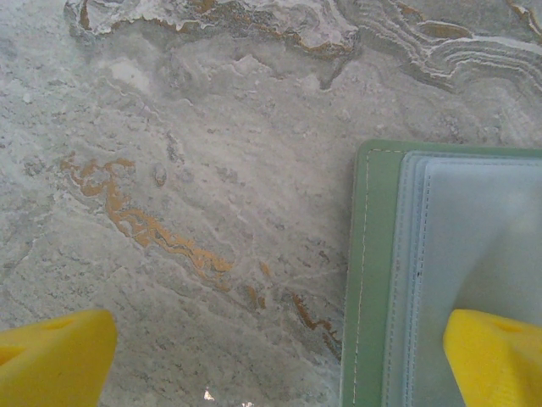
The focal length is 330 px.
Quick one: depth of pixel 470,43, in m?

0.106 m or so.

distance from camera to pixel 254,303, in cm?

Somewhere near 10.7 cm.

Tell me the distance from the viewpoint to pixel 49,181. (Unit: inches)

Close to 4.6 in.

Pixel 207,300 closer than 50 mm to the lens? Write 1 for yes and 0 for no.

0

